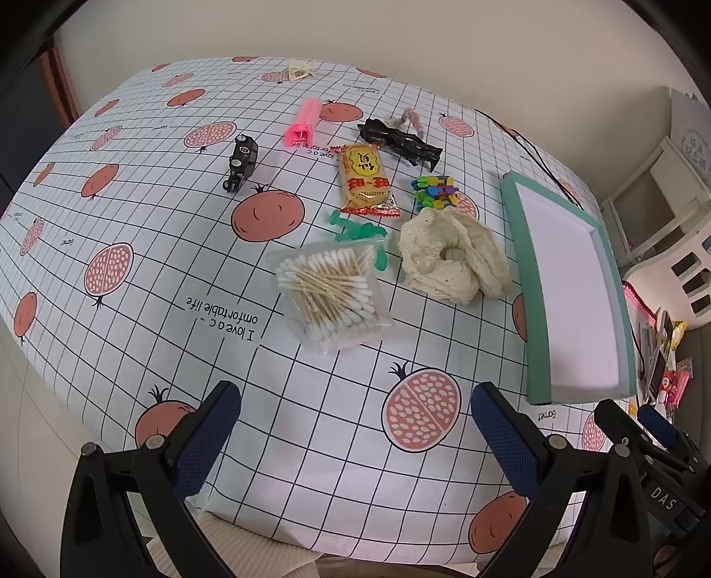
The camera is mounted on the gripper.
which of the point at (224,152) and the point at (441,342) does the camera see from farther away The point at (224,152).
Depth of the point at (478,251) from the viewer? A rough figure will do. 232 mm.
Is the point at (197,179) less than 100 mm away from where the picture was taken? No.
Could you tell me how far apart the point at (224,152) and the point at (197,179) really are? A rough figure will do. 51 mm.
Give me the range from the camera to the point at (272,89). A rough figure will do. 330 mm.
